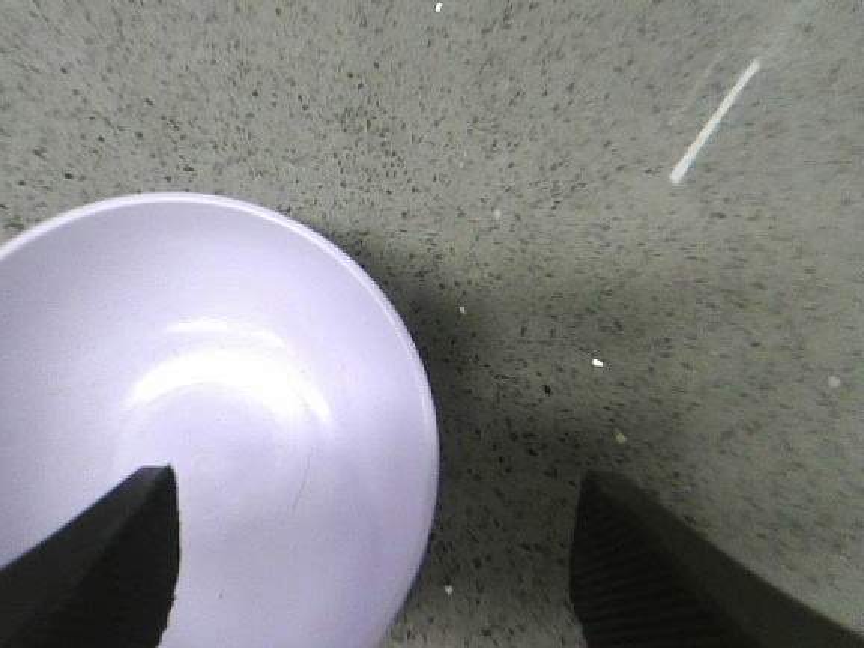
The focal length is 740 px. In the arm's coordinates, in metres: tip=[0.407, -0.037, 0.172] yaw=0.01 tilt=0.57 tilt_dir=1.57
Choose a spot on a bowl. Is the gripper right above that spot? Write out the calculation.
Bowl: pixel (188, 331)
Going straight down, the gripper lands at: (373, 510)
Gap right in the picture ≈ -0.055 m
Gap up in the picture ≈ 0.052 m
Picture right, in the arm's axes = (cos(yaw), sin(yaw)) = (cos(0.01), sin(0.01)) = (1.000, 0.010)
Picture up, in the arm's axes = (-sin(yaw), cos(yaw)) = (-0.010, 1.000)
Move = gap right × picture right + gap up × picture up = -0.055 × (1.000, 0.010) + 0.052 × (-0.010, 1.000) = (-0.056, 0.051) m
Goal = tip + move = (0.407, -0.037) + (-0.056, 0.051) = (0.351, 0.014) m
Length of the move = √((-0.056)² + 0.051²) = 0.076 m
Lined up (within 0.02 m)? 0.076 ≥ 0.02, so no
